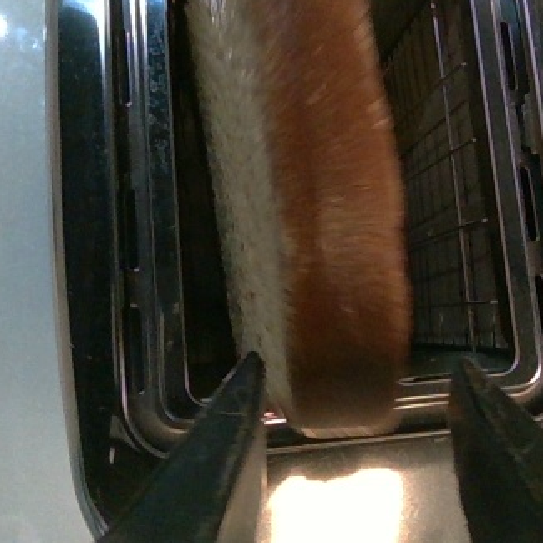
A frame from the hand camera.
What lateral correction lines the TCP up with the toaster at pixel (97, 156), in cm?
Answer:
left 6.3 cm
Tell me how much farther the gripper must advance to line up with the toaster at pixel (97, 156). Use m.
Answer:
0.084 m
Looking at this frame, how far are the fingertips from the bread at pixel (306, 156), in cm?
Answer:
3.6 cm
